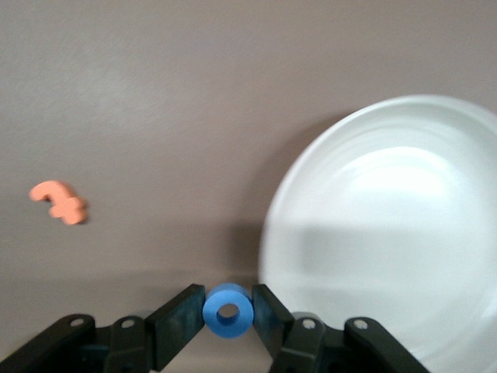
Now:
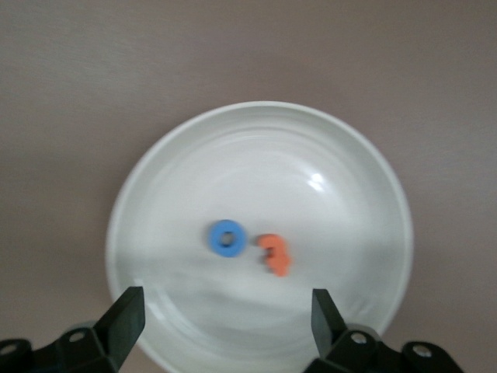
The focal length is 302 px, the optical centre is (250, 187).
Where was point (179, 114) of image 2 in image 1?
[295, 126]
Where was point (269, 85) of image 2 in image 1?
[379, 84]
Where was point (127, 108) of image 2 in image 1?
[242, 127]
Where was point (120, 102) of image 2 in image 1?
[234, 123]
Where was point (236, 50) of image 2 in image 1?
[343, 53]
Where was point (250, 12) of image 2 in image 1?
[351, 13]
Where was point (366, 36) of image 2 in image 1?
[465, 20]
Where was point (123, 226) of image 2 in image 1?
[270, 251]
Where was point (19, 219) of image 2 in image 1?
[144, 262]
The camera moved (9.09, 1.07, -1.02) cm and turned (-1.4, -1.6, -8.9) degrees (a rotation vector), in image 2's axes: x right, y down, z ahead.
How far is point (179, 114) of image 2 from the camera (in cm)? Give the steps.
Same point in image 1: (295, 126)
Lens distortion: small
Corrected for the turn = (295, 126) rotated by (1.4, 1.6, 8.9) degrees = (313, 126)
Parallax in x = 313 − 179 = 134 px
Pixels from centre = 313 − 250 = 63 px
Depth = (focal length × move right − pixels from centre × move ahead) ÷ parallax = (302 × 9.09 − 63 × (-1.02)) ÷ 134 = (2745.18 − (-64.26)) ÷ 134 = 2809.44 ÷ 134 = 21.0 cm
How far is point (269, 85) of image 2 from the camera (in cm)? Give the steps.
Same point in image 1: (379, 84)
Lens distortion: small
Corrected for the turn = (379, 84) rotated by (1.4, 1.6, 8.9) degrees = (405, 97)
Parallax in x = 405 − 269 = 136 px
Pixels from centre = 405 − 250 = 155 px
Depth = (focal length × move right − pixels from centre × move ahead) ÷ parallax = (302 × 9.09 − 155 × (-1.02)) ÷ 136 = (2745.18 − (-158.1)) ÷ 136 = 2903.28 ÷ 136 = 21.3 cm
